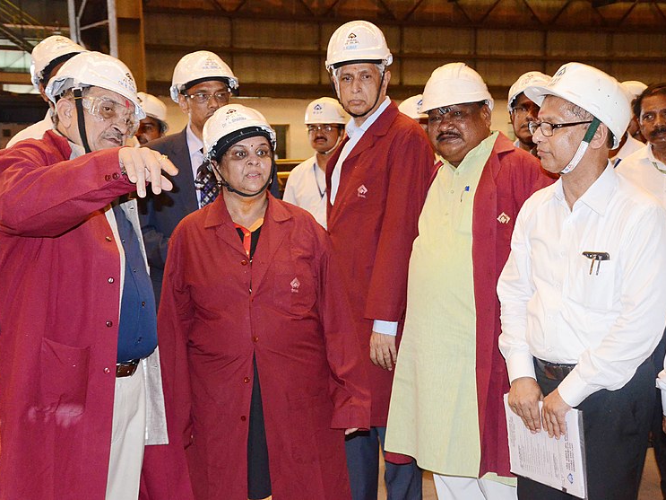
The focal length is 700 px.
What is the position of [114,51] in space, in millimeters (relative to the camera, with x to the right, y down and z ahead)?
(-2041, -1849, 6542)

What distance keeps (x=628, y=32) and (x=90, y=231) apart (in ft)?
57.5

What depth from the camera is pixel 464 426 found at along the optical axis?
2.80m

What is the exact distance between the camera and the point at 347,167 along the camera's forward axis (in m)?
3.27

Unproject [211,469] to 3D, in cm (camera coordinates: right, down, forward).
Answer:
(-46, 83, 265)

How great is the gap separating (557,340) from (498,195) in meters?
0.75

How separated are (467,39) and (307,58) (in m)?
3.80

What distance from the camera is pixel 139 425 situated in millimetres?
2447

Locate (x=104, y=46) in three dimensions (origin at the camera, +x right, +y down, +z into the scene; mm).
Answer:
(-2278, -2028, 6987)

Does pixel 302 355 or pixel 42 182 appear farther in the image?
pixel 302 355

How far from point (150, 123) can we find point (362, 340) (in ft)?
10.7

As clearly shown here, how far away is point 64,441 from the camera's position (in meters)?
2.18

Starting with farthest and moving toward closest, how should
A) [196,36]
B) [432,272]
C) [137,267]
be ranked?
[196,36] → [432,272] → [137,267]

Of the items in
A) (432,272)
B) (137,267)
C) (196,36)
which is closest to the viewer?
(137,267)

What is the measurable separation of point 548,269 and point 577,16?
1656cm

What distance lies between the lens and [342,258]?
126 inches

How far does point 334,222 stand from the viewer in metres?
3.22

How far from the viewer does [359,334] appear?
3.17 metres

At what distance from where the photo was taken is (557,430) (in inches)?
86.8

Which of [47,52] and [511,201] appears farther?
[47,52]

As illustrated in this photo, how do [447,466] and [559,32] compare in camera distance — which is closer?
[447,466]

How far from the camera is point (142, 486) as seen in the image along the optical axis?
102 inches

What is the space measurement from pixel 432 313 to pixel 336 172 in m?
0.89
